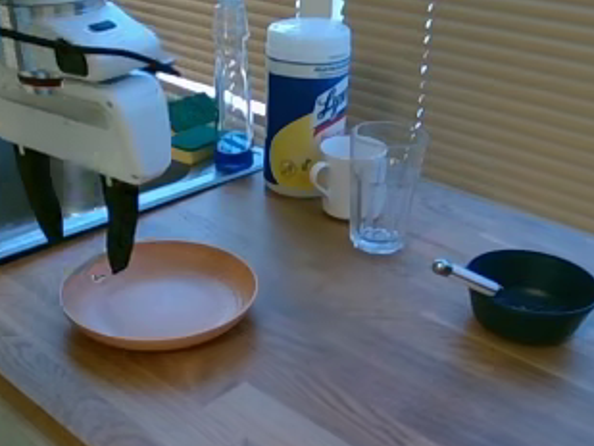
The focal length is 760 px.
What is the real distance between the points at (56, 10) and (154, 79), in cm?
8.0
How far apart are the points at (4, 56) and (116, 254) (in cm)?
17.4
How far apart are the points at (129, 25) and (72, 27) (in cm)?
4.3
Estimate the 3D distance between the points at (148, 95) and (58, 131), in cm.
9.4
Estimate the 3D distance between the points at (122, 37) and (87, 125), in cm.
7.3
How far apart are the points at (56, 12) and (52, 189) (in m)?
0.182
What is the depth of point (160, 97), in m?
0.548
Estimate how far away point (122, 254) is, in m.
0.637
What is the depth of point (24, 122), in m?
0.615
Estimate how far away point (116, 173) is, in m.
0.582
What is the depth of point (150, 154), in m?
0.552
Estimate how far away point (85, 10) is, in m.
0.533
